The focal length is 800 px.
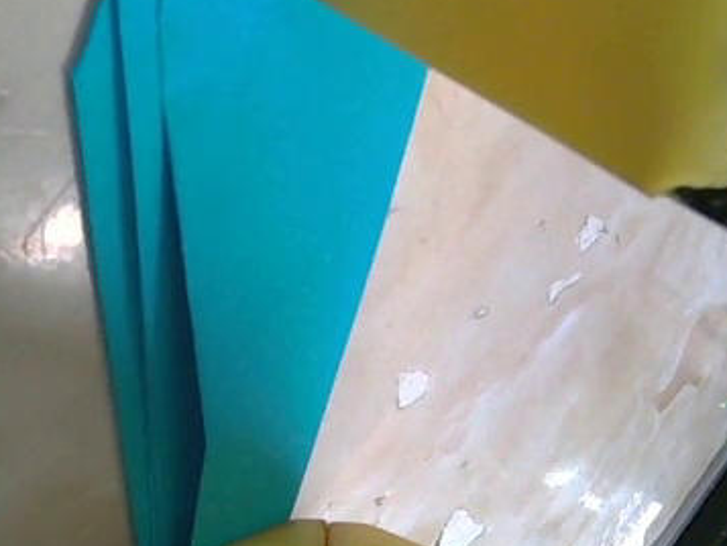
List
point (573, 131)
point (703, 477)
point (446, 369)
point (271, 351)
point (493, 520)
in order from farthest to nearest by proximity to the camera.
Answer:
point (703, 477) → point (493, 520) → point (446, 369) → point (271, 351) → point (573, 131)

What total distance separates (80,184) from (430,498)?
0.273 feet

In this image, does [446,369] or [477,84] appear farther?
[446,369]

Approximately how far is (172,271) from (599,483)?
0.490 feet

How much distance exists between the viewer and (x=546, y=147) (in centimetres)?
11.6

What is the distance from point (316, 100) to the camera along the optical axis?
0.07 metres

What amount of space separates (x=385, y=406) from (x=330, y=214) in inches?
1.34

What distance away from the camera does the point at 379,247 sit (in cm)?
9.3

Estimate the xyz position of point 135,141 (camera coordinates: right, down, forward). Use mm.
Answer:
(-18, -10, 62)

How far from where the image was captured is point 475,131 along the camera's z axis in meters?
0.10

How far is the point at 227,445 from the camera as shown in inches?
3.21

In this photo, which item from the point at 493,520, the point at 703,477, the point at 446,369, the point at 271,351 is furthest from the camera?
the point at 703,477

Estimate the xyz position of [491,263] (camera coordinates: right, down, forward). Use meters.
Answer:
(0.018, -0.001, 0.115)

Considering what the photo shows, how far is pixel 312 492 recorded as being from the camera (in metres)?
0.10

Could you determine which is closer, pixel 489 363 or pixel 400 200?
pixel 400 200

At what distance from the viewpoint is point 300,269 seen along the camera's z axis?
8.1cm

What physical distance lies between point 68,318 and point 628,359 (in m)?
0.14

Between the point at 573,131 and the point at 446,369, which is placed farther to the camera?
the point at 446,369

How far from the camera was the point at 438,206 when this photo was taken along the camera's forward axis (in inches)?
3.92

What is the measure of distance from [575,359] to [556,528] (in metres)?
0.05

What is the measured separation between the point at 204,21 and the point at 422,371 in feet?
0.20

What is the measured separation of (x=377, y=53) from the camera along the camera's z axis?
0.08 m

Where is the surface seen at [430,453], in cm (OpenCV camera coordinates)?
(1.0, 2.7, 12.0)
